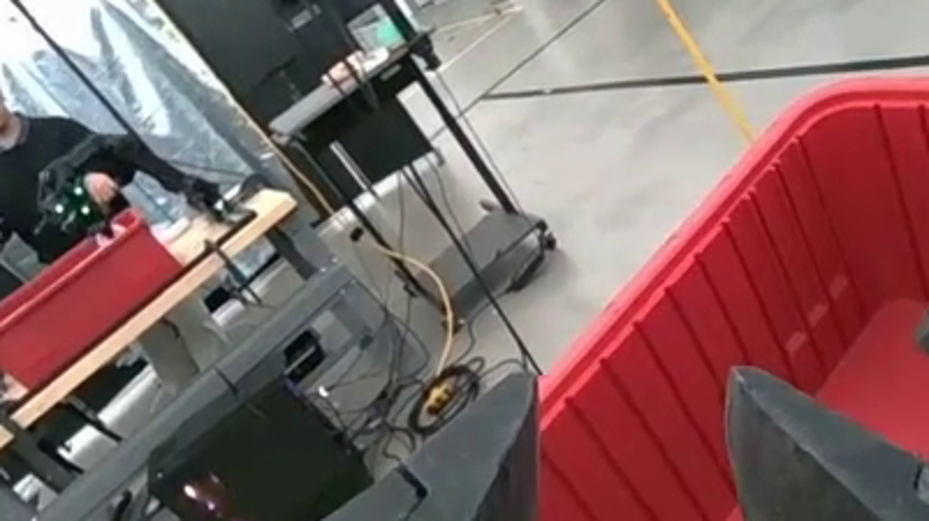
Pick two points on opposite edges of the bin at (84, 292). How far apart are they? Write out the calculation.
Physical size ≈ 27.7 cm
Edge pixels: (44, 269), (100, 340)
Size in pixels = √((100 - 44)² + (340 - 269)²) = 90 px
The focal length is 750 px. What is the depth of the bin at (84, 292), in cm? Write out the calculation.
Distance = focal length × physical size / size in pixels = 750 × 27.7 / 90 = 230.8 cm
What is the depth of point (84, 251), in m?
2.26
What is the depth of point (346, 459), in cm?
238.8
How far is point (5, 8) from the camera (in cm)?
268.9
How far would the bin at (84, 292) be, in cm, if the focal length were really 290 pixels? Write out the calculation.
Distance = focal length × physical size / size in pixels = 290 × 27.7 / 90 = 89.3 cm
